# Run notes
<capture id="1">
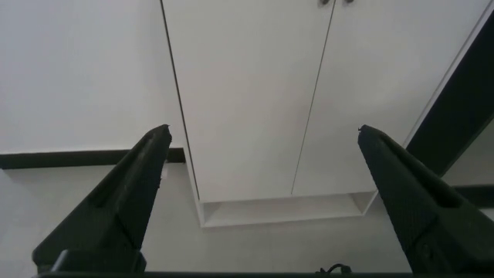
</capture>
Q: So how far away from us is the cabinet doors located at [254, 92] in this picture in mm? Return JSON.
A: {"estimate_mm": 425}
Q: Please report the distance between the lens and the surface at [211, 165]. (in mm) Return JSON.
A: {"estimate_mm": 524}
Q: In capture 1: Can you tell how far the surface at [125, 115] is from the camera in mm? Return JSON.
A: {"estimate_mm": 718}
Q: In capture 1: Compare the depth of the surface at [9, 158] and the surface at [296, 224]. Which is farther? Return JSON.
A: {"estimate": "surface at [9, 158]"}
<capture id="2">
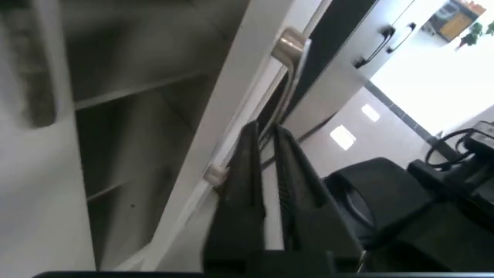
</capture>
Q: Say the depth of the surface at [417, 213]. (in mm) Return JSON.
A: {"estimate_mm": 264}
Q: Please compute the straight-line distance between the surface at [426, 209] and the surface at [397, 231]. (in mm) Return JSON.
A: {"estimate_mm": 48}
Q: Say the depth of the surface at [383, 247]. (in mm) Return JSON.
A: {"estimate_mm": 258}
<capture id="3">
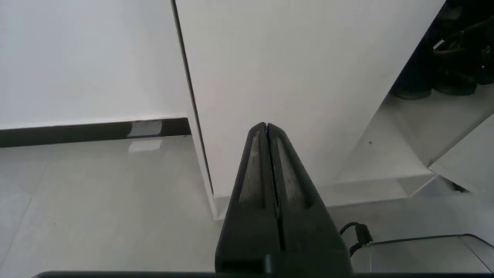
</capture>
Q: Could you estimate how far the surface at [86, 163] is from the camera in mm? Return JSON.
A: {"estimate_mm": 614}
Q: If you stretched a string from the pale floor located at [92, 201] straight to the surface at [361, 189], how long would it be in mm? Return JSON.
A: {"estimate_mm": 621}
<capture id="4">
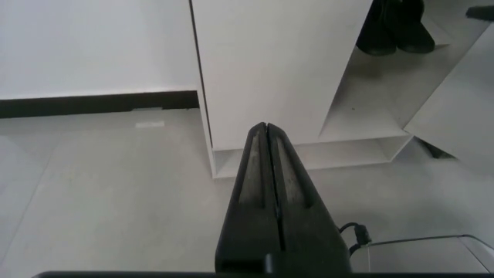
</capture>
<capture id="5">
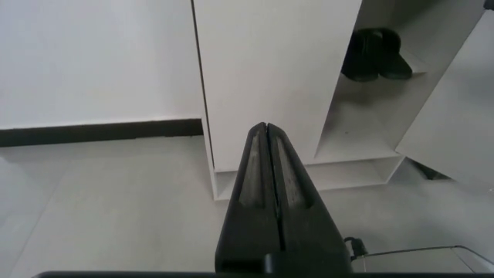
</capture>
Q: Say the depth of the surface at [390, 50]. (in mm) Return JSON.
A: {"estimate_mm": 513}
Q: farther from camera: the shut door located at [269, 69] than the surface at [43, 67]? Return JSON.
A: {"estimate": false}
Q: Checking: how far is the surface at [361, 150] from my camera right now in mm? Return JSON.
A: {"estimate_mm": 600}
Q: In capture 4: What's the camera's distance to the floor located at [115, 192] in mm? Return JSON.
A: {"estimate_mm": 574}
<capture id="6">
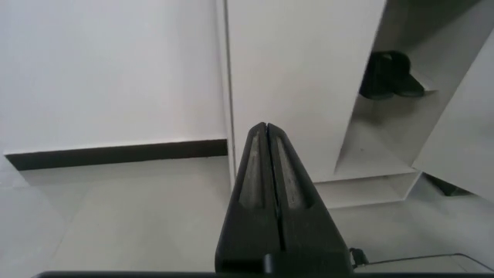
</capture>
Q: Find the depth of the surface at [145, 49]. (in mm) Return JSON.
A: {"estimate_mm": 580}
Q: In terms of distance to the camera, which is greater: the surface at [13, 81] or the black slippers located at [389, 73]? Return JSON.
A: {"estimate": "surface at [13, 81]"}
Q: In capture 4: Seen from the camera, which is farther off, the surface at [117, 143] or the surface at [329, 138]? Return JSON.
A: {"estimate": "surface at [117, 143]"}
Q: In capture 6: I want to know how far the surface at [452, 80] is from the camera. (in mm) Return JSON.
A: {"estimate_mm": 478}
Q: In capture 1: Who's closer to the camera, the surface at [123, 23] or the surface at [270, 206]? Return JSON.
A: {"estimate": "surface at [123, 23]"}
